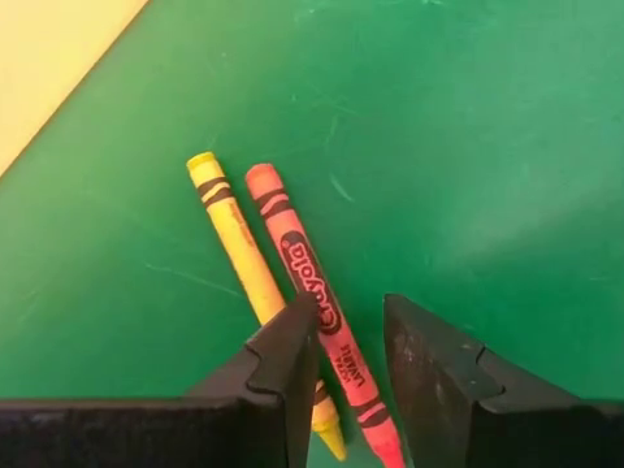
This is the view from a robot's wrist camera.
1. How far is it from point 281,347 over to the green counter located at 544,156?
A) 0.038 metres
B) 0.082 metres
B
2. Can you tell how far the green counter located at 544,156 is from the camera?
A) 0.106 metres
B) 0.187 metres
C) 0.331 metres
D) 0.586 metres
A
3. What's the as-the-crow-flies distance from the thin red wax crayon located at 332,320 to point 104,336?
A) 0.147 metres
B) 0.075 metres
B
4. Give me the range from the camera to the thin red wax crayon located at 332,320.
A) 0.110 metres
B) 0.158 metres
A
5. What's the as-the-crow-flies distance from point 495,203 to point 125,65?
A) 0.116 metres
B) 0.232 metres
A
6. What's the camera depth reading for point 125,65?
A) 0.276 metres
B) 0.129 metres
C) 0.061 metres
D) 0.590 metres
B
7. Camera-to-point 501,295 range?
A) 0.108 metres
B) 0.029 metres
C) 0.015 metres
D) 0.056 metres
A
